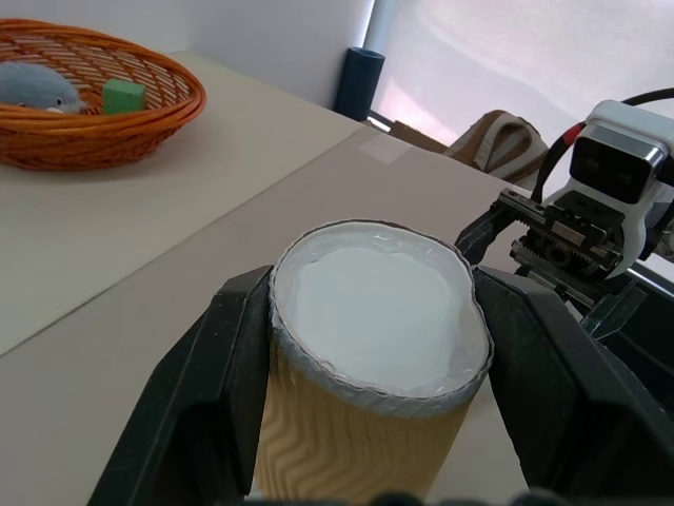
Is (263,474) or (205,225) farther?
(205,225)

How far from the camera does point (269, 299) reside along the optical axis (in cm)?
9.2

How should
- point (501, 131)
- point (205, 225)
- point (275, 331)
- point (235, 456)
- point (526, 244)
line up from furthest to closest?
point (501, 131), point (205, 225), point (526, 244), point (275, 331), point (235, 456)

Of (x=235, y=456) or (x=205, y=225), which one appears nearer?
(x=235, y=456)

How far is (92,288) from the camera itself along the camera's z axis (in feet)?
1.029

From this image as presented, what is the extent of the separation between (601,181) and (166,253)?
1.064ft

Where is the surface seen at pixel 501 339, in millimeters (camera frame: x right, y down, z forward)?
(33, 18, 84)

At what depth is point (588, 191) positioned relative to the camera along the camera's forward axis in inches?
9.09

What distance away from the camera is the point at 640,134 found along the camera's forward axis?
0.209 metres

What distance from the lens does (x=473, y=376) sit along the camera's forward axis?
80 millimetres

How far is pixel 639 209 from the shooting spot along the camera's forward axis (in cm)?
21.7

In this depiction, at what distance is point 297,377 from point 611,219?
0.212 metres

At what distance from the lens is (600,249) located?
22.5 cm

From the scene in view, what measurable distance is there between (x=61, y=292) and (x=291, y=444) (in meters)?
0.286

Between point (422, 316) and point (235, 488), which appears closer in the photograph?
point (235, 488)

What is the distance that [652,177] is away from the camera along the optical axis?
0.206 meters

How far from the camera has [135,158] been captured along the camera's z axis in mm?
452

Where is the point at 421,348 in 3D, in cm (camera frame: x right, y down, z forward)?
(1.7, 2.0, 8.8)

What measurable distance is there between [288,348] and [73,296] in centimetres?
28.7

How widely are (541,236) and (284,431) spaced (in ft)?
0.698

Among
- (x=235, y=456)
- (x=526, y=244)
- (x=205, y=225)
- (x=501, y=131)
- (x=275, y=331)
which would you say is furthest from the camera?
(x=501, y=131)

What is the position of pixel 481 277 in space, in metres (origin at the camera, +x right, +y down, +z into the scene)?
(0.034, 0.006, 0.099)
